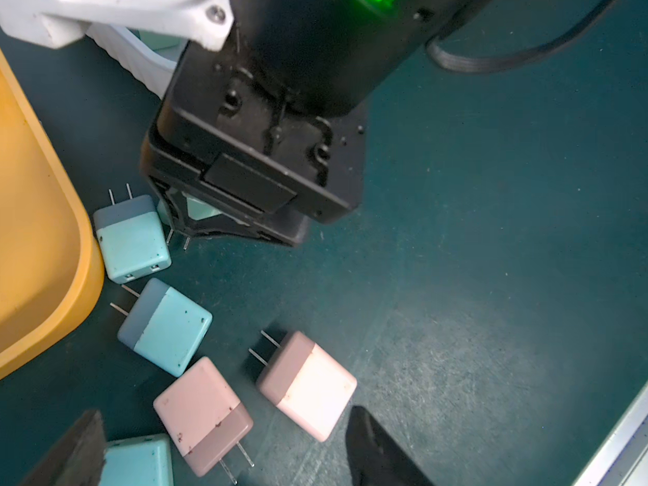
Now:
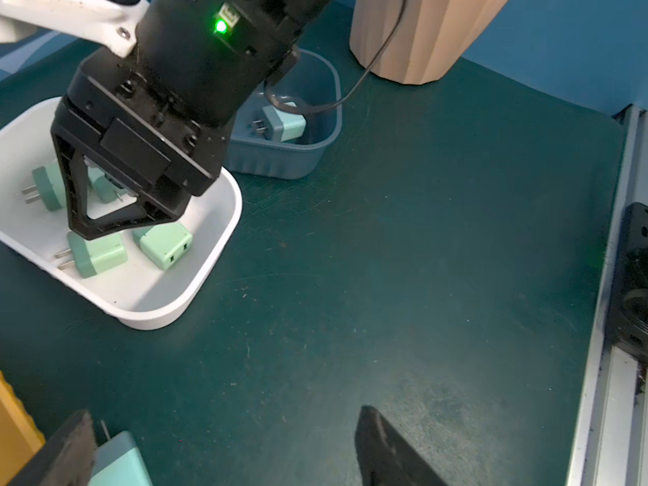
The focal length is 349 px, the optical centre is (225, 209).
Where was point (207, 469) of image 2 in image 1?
[231, 260]
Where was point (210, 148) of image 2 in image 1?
moved
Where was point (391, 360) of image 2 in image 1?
[465, 212]
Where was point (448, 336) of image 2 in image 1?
[545, 203]
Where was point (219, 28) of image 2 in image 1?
moved
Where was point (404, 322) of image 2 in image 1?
[493, 177]
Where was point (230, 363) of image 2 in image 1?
hidden
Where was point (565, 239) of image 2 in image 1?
out of view
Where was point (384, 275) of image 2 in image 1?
[481, 123]
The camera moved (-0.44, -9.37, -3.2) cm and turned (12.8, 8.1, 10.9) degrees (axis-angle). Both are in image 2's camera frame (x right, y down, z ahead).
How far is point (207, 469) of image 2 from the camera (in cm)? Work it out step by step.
In image 1: (231, 260)
Lens distortion: small, but non-square pixels can throw off triangulation
Depth ~ 26.0 cm
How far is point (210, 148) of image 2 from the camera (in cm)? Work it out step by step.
In image 1: it moved, so can't triangulate
Depth ~ 14.7 cm
